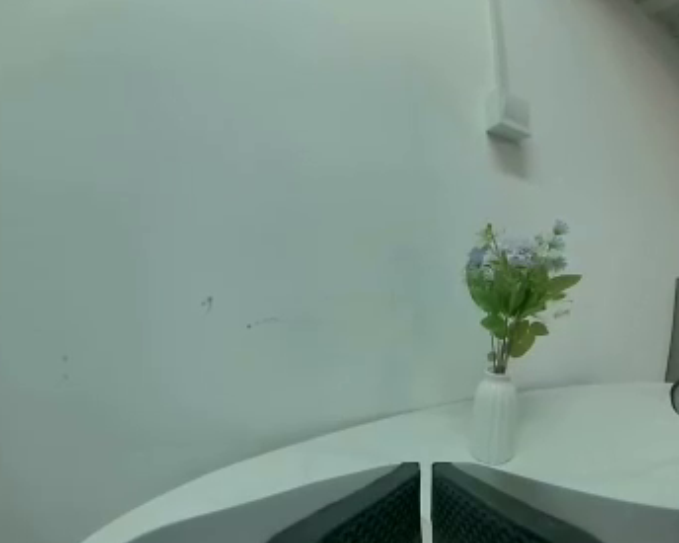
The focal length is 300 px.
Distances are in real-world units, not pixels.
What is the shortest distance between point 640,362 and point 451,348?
2.557ft

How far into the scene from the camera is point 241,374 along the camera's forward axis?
1.368 ft

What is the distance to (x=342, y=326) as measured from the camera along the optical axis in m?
0.448

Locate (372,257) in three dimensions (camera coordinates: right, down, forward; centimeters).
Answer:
(4.9, -2.2, 46.0)

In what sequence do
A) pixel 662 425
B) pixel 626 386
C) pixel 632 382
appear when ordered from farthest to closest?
pixel 632 382 > pixel 626 386 > pixel 662 425

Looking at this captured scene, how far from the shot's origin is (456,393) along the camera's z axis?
1.582 ft

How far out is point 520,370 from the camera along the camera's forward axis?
1.679 feet

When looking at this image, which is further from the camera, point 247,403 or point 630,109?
point 630,109

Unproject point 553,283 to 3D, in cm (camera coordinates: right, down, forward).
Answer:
(25.6, 0.7, 30.0)

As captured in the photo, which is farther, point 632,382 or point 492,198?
point 632,382

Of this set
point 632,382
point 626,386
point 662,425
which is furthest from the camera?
point 632,382

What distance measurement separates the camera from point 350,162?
456 millimetres

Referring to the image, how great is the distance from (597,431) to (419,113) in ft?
1.982

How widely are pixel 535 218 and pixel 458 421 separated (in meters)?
0.435

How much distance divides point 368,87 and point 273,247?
0.297m

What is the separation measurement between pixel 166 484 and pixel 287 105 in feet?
1.946

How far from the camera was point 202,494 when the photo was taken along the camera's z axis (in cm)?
29.5

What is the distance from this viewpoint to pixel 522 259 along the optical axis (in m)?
0.291

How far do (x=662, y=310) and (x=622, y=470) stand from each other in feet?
2.894

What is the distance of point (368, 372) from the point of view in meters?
0.453

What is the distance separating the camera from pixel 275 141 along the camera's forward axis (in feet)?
1.427

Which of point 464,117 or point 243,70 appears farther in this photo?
point 464,117

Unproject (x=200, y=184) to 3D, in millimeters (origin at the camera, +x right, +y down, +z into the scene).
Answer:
(-193, -121, 414)
